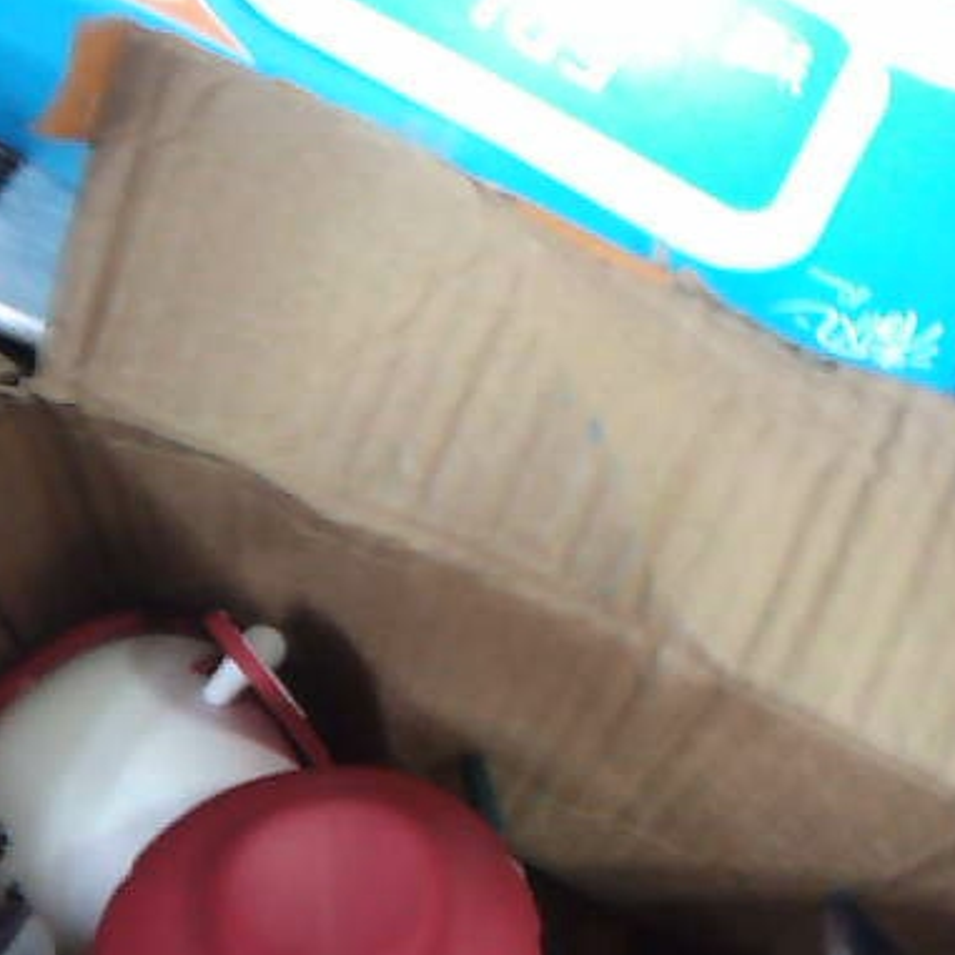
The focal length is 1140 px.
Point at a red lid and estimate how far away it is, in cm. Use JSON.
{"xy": [332, 923], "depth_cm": 16.2}
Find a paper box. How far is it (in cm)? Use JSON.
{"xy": [778, 630], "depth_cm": 17.4}
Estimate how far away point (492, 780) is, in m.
0.227
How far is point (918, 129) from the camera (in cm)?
21.5
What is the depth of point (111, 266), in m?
0.173
